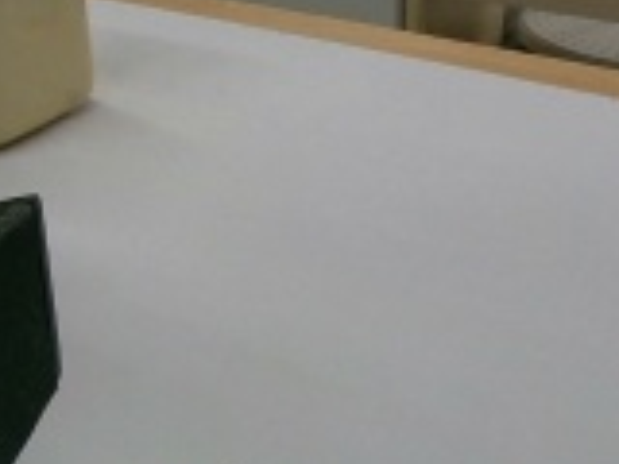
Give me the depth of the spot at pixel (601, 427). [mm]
The depth is 232 millimetres.
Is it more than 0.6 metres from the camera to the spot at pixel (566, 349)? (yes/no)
No
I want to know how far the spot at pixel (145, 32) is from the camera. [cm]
That's 51.2 centimetres.
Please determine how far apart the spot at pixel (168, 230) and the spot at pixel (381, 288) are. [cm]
That's roughly 8.7 centimetres.
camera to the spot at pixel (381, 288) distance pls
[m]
I'd estimate 0.290 metres.
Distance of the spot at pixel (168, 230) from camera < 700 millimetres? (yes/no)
Yes
